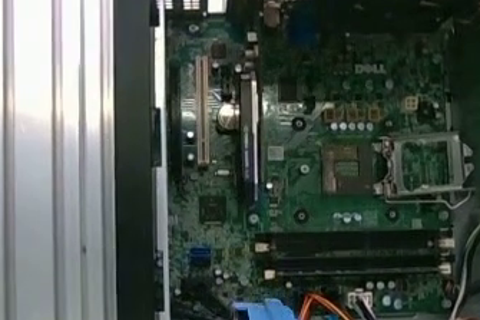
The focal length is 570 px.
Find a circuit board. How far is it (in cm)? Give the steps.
Location: (334, 96)
Opposite edges: (310, 49), (310, 289)
Apparent span = 289 − 49 = 240 px
True span ≈ 19.6 cm
Distance from the camera = focal length × true span ÷ apparent span = 570 × 19.6 ÷ 240 = 46.5 cm
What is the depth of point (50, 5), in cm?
47.5
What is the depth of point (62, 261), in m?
0.47
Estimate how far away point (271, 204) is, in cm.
45.9
